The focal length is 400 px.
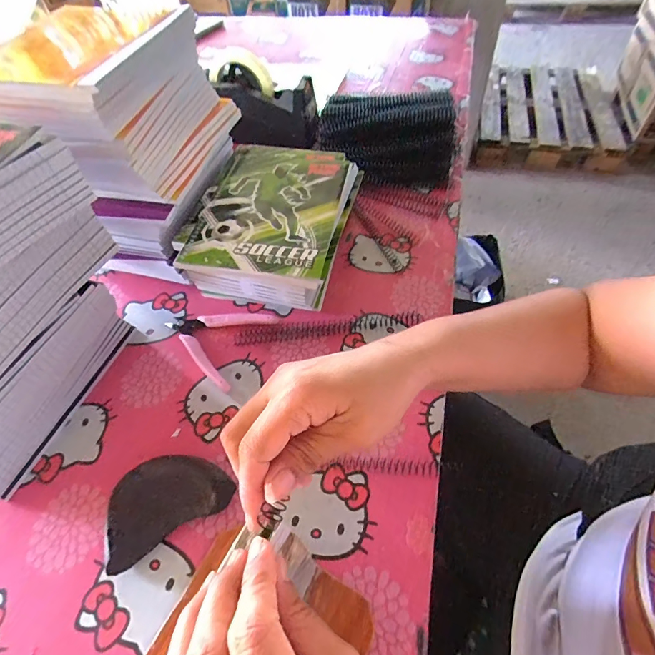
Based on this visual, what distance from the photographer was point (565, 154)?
6.678ft

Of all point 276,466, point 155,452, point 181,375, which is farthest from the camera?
point 181,375

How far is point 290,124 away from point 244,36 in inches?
26.90

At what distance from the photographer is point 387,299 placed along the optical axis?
0.471 metres

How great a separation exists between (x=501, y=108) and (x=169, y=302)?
2480mm

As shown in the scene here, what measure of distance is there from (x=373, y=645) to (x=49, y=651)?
234mm

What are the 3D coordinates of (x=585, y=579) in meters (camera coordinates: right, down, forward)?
(0.191, 0.187, 0.295)

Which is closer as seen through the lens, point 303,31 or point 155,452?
point 155,452

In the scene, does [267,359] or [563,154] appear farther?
[563,154]

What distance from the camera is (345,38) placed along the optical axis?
101.8 cm

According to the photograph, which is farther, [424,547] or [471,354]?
[424,547]

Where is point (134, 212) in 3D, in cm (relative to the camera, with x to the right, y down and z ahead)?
(-20.9, -12.4, 43.0)

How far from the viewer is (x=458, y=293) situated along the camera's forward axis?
1.226m

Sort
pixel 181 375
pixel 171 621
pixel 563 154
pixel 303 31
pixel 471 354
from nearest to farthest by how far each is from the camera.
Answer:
pixel 471 354 → pixel 171 621 → pixel 181 375 → pixel 303 31 → pixel 563 154

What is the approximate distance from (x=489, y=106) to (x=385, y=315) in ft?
7.286

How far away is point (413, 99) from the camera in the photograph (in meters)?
0.619

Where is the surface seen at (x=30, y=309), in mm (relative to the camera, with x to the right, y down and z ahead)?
(-235, -14, 314)

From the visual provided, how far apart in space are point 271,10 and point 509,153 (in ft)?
4.707

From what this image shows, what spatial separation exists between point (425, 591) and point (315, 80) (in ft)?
3.545

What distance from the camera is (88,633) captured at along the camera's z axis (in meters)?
0.295

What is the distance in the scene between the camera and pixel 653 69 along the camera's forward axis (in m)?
1.938

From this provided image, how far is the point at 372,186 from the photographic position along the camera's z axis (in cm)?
58.0

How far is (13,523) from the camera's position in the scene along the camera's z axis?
13.43 inches
